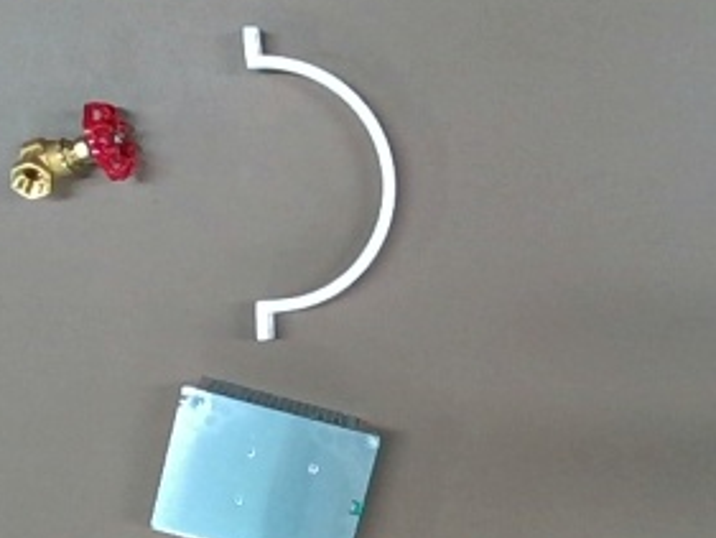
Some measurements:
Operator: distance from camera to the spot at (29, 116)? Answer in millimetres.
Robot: About 644 millimeters.
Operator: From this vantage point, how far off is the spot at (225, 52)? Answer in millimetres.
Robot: About 638 millimeters.
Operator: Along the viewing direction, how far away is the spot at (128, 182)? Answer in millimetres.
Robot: About 648 millimeters.
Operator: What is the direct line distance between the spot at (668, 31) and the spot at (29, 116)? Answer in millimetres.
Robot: About 415 millimeters.
